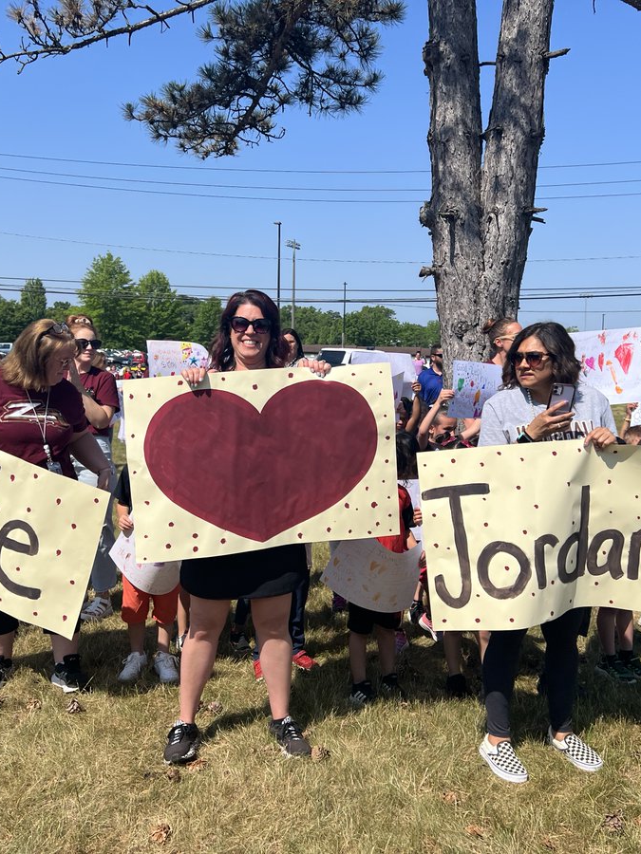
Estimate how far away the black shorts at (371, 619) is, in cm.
423.4
